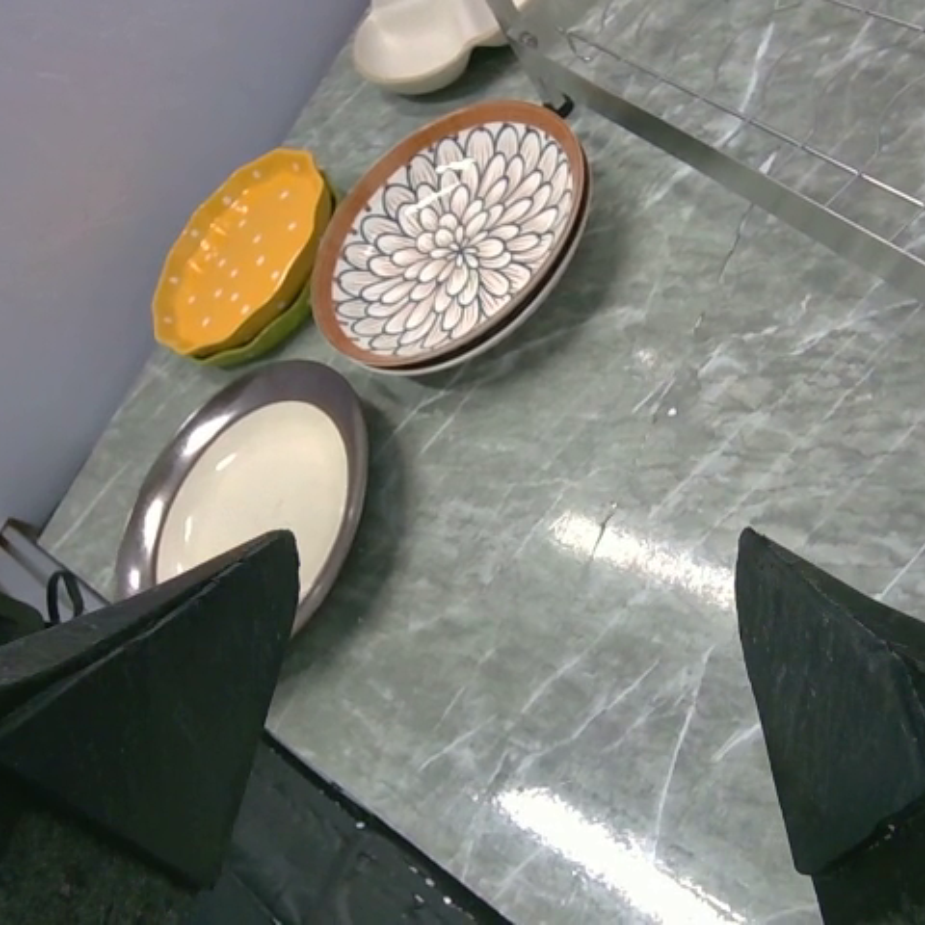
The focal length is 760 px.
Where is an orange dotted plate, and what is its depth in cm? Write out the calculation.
Position in the image: (239, 251)
Opposite edges: (186, 354), (305, 151)
Size in pixels = sqrt((305 - 186)^2 + (354 - 151)^2) = 235 px
Physical size ≈ 19.2 cm
Depth = focal length * physical size / size in pixels = 760 * 19.2 / 235 = 62.1 cm
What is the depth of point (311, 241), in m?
0.562
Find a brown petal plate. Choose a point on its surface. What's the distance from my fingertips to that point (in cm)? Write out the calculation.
Where the fingertips would meet: pixel (511, 553), depth ≈ 14.9 cm
Brown petal plate: pixel (448, 232), depth ≈ 52.5 cm
Forward = object depth - fingertip depth = 52.5 - 14.9 = 37.6 cm
Right of the fingertips ≈ -5.8 cm
Down from the fingertips ≈ -17.5 cm
Total distance = sqrt(forward^2 + right^2 + down^2) = sqrt(37.6^2 + (-5.8)^2 + (-17.5)^2) = 41.9 cm
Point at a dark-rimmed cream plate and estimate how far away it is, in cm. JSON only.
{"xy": [255, 482], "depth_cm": 52.5}
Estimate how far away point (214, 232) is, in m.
0.671
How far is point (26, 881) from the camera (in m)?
0.075
